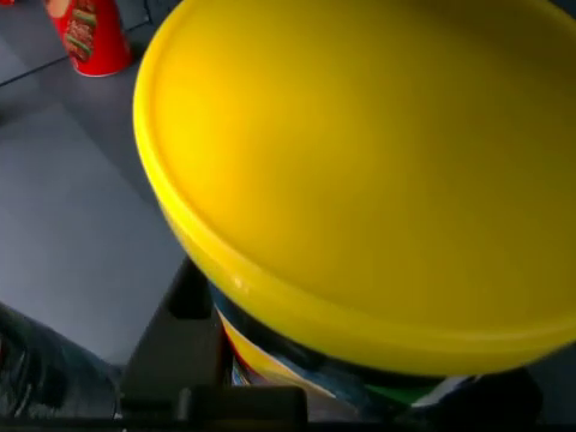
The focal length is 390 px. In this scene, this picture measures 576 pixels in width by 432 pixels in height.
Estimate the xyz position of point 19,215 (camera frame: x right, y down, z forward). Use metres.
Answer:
(-0.218, 0.000, 0.308)

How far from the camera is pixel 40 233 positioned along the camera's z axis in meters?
0.300

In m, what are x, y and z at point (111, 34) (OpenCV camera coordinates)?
(-0.170, -0.174, 0.368)

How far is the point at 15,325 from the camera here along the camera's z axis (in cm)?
12.7

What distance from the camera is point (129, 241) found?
11.80 inches

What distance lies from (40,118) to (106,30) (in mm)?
107

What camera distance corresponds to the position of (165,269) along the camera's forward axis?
28.7cm

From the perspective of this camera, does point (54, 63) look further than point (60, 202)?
Yes

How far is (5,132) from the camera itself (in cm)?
36.0

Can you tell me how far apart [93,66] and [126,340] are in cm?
28.1

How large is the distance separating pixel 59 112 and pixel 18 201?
0.361 feet

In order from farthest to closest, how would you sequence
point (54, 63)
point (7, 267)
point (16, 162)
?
point (54, 63) > point (16, 162) > point (7, 267)

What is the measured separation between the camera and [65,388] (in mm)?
143

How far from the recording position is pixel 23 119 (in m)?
0.370

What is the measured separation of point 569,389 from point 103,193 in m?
0.361

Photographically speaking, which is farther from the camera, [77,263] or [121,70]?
[121,70]

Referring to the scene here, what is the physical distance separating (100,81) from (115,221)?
189mm

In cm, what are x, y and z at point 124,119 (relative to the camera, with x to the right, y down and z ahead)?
(-16.1, -9.5, 37.8)

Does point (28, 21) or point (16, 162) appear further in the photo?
point (28, 21)

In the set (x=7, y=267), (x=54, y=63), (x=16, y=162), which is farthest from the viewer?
(x=54, y=63)

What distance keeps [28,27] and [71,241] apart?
0.339 meters

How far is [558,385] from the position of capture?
252 millimetres

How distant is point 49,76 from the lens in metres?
0.409
